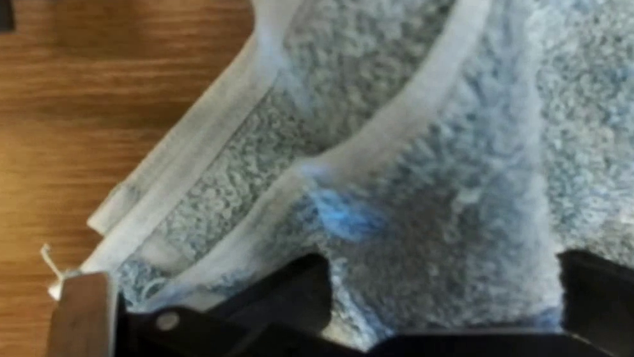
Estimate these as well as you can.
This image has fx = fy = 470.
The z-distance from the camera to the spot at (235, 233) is 13.0 centimetres.
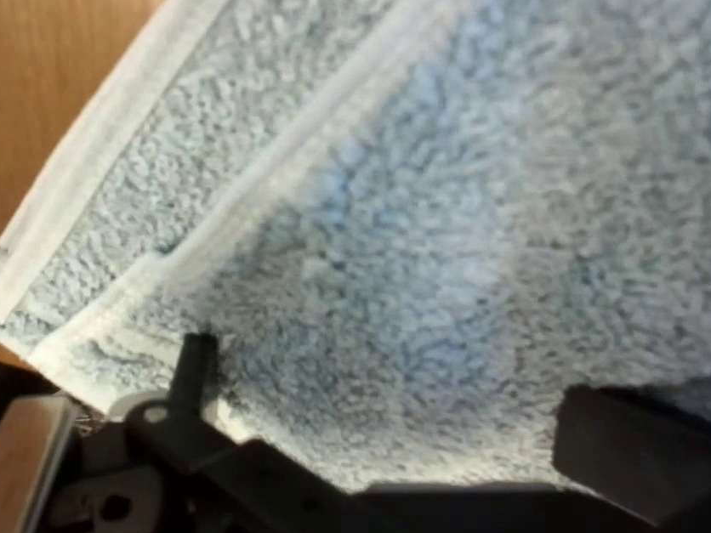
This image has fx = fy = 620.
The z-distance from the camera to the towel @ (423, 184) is 11.8 centimetres.
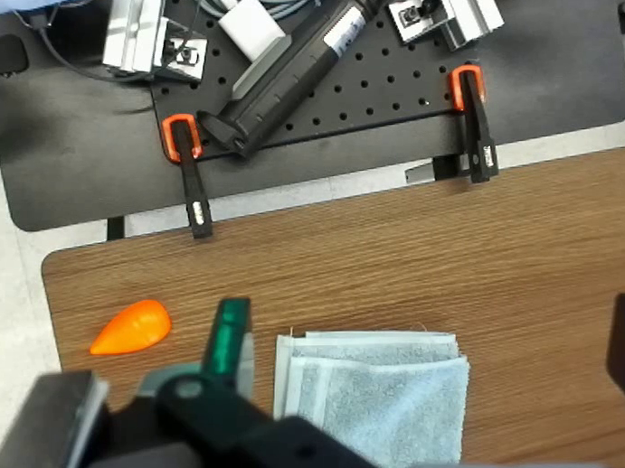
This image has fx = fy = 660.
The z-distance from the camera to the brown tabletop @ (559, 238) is 65.9 centimetres.
